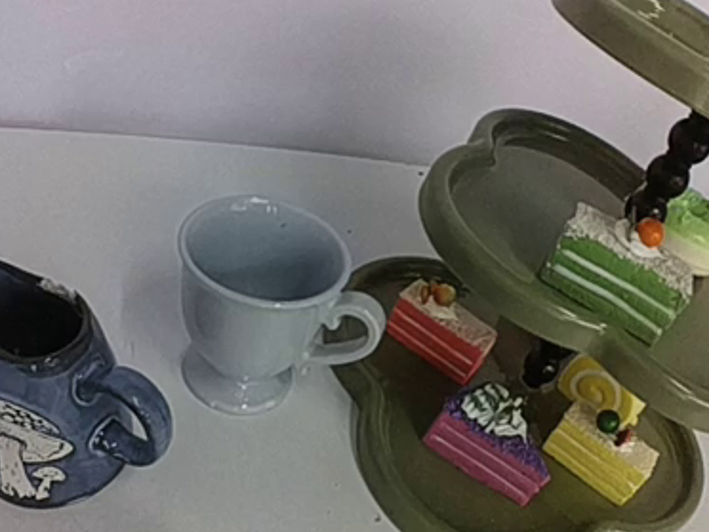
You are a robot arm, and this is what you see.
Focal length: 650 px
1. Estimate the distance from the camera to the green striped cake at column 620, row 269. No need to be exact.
Roughly 27 cm.
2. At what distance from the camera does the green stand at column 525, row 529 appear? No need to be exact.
Its depth is about 33 cm.
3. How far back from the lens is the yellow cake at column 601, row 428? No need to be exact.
37 cm.
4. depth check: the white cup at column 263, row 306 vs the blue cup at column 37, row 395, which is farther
The white cup is the more distant one.
